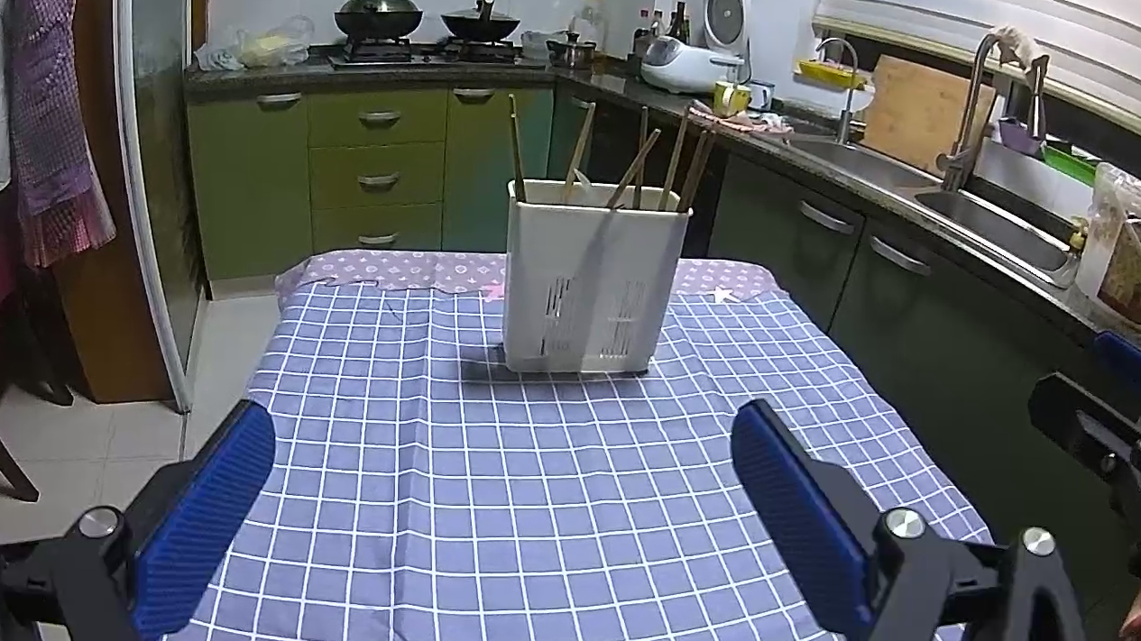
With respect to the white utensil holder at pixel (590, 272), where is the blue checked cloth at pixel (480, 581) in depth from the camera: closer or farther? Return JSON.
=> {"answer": "closer"}
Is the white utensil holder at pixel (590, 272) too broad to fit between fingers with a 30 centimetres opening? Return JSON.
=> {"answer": false}
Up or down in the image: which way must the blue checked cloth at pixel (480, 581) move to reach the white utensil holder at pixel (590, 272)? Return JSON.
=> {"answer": "up"}
